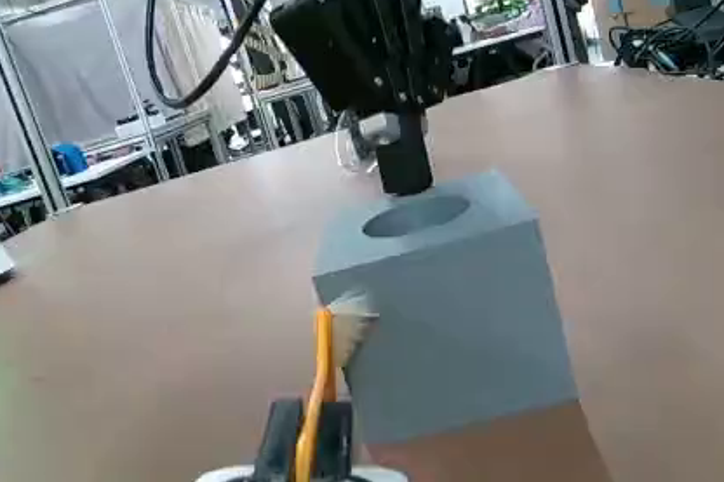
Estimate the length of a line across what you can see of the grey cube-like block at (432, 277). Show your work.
Real size ≈ 10.2 cm
Opposite edges: (412, 199), (470, 423)
Size in the image = sqrt((470 - 412)^2 + (423 - 199)^2) = 231 px
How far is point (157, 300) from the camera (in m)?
0.588
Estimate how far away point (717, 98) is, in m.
0.711
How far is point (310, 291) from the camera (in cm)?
49.8
